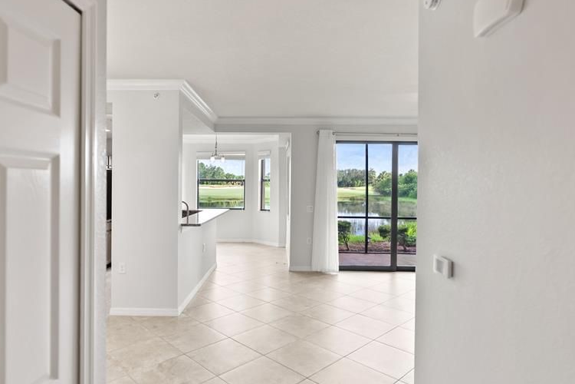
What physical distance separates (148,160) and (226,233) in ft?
18.2

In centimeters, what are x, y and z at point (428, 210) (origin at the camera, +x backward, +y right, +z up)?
(-173, 65, -8)

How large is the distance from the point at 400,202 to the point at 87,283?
18.7 feet

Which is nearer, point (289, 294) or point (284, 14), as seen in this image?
point (284, 14)

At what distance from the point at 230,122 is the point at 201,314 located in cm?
315

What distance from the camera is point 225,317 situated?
3.93 m

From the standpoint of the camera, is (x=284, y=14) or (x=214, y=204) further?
(x=214, y=204)

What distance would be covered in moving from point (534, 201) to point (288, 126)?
5121mm

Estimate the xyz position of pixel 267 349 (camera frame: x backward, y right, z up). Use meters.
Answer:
(-3.20, -0.18, -1.38)

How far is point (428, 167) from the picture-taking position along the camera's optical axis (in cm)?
173

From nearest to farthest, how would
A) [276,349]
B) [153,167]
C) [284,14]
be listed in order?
[284,14]
[276,349]
[153,167]

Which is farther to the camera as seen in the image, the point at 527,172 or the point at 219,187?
the point at 219,187

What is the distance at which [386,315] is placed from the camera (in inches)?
165

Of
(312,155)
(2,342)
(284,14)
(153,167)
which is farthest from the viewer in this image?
(312,155)

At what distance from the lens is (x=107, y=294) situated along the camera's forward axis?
15.0 feet

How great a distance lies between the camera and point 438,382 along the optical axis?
158cm

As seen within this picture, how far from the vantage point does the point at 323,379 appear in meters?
2.72

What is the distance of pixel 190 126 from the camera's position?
5349 millimetres

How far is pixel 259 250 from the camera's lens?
8.07m

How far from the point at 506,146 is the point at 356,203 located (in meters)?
5.25

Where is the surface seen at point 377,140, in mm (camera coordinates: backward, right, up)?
(-6181, 1493, 865)

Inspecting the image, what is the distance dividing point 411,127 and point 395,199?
1198 millimetres

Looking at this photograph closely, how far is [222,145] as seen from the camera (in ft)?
29.7
